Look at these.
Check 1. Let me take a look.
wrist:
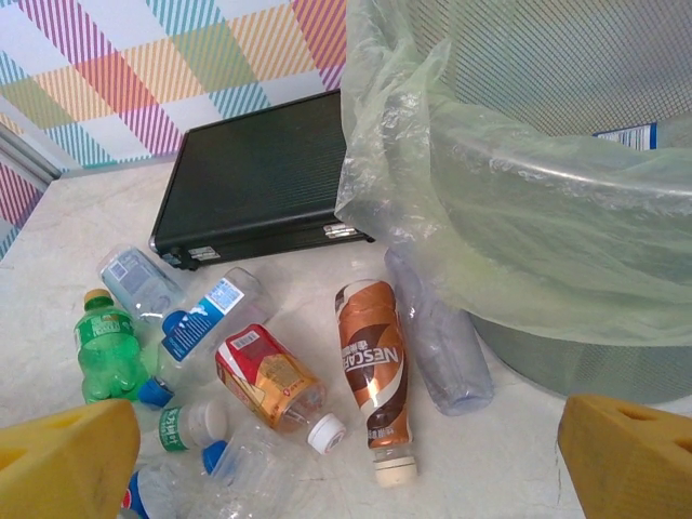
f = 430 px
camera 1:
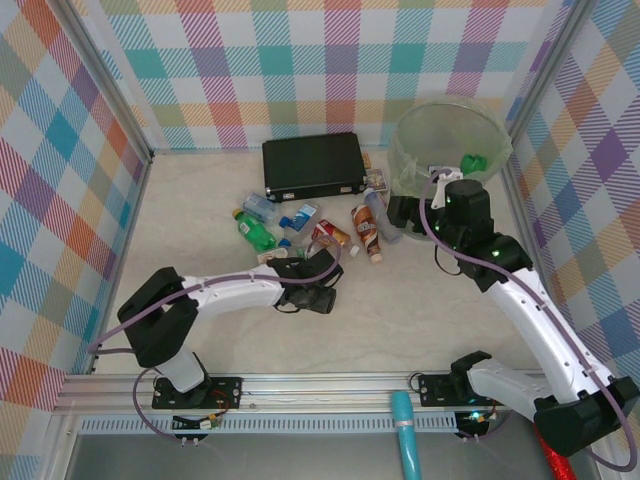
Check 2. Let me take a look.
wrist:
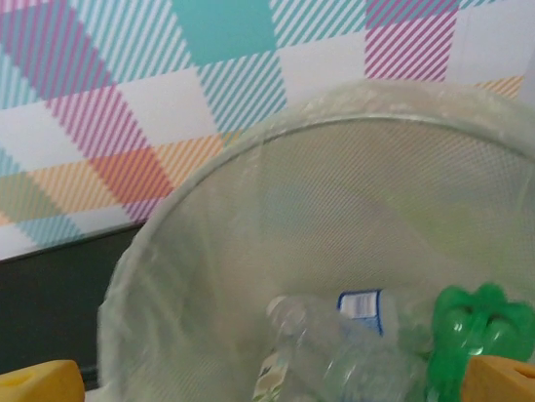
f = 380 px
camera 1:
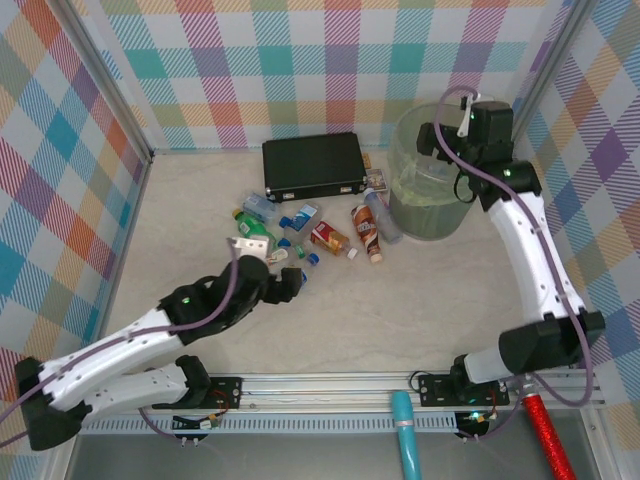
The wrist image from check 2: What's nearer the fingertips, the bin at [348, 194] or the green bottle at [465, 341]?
The green bottle.
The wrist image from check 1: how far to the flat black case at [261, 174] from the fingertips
0.43 m.
